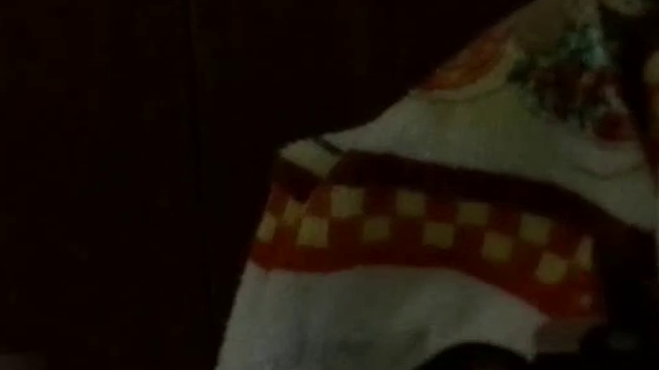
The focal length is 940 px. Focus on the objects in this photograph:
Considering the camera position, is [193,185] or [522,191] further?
[193,185]

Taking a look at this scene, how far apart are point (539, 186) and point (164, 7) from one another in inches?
4.97

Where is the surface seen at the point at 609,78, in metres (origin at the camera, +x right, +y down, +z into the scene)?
(0.054, -0.021, 0.176)

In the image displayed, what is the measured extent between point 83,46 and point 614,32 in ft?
0.520

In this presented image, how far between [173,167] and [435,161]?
10.5 cm

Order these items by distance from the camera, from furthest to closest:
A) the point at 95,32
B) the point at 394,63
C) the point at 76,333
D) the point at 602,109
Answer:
1. the point at 76,333
2. the point at 95,32
3. the point at 394,63
4. the point at 602,109

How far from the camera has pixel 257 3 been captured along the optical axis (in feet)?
0.835

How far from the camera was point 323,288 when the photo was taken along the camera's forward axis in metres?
0.208

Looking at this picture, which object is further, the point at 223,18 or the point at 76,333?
the point at 76,333

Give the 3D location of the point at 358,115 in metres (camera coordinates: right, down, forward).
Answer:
(0.008, -0.018, 0.251)

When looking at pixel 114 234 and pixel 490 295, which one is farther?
pixel 114 234

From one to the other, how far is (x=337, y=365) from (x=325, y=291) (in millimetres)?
17

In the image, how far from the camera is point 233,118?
0.266 metres

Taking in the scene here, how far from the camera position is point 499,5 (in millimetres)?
229

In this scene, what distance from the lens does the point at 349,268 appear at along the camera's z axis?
0.672 ft

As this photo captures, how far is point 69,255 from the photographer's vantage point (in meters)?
0.300

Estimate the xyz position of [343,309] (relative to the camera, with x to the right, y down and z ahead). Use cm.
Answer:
(0.4, 2.7, 20.7)

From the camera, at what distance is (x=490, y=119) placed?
188mm

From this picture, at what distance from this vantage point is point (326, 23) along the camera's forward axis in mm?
248

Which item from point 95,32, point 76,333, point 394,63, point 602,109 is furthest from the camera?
point 76,333

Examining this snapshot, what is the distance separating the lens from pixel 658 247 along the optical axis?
0.535ft

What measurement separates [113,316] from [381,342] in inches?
4.74
